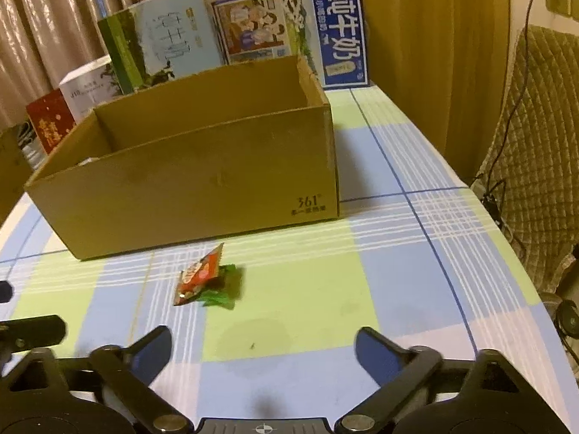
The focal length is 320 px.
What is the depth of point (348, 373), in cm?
22.4
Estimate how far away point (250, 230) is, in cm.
34.5
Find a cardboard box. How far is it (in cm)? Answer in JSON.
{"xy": [229, 150], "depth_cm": 26.9}
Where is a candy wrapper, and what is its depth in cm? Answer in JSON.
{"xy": [208, 281], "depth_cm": 27.5}
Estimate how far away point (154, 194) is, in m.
0.301
